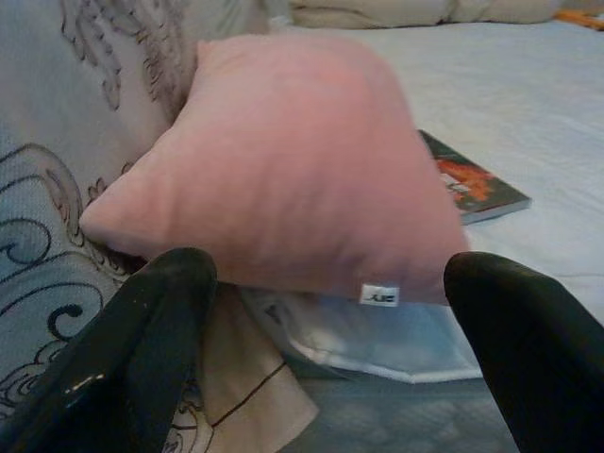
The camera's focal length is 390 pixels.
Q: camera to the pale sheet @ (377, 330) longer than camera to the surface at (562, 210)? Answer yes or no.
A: no
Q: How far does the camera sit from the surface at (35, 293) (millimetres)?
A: 182 millimetres
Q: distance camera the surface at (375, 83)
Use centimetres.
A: 32.7 centimetres
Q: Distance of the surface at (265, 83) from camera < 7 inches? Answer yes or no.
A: no
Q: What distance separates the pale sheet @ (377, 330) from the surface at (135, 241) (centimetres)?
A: 20.0 centimetres
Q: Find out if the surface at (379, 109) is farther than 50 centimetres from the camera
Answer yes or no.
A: no
